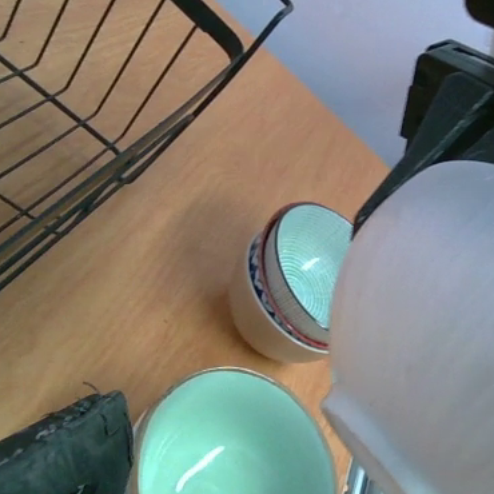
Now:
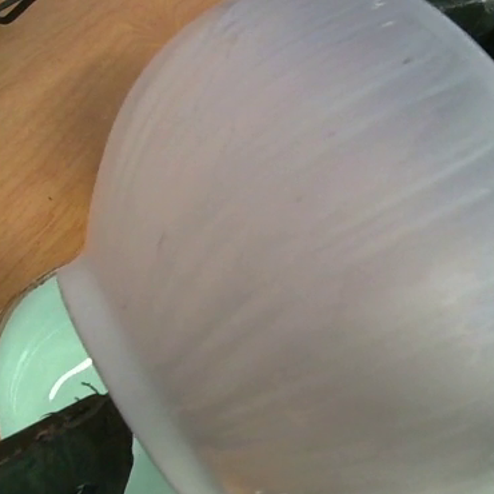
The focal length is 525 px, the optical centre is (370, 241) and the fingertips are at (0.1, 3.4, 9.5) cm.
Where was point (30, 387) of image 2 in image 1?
[161, 481]
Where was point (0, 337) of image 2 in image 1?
[143, 440]
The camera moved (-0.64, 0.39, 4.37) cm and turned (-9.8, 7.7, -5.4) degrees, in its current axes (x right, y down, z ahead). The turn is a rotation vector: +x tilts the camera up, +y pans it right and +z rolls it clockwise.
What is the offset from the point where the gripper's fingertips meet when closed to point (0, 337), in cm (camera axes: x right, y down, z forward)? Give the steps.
In image 1: (143, 440)
Lens distortion: small
With the camera's turn undone = (143, 440) rotated by (9.8, -7.7, 5.4) degrees = (52, 327)
Shift in x = 52 − 0 = 52 px
Pixels from centre = 52 − 370 = -318 px
Depth = (focal length × move right − pixels from centre × move ahead) / shift = (525 × (-0.64) − (-318) × 4.37) / 52 = (-336 − (-1389.66)) / 52 = 1053.66 / 52 = 20.3 cm
Right of the camera ≈ -14.6 cm
Down from the camera ≈ 3.7 cm
Offset = (right, down, depth) − fingertips = (-14.6, 3.7, 20.3) − (0.1, 3.4, 9.5) = (-14.7, 0.3, 10.8) cm
Is that point where the fingertips would close? no
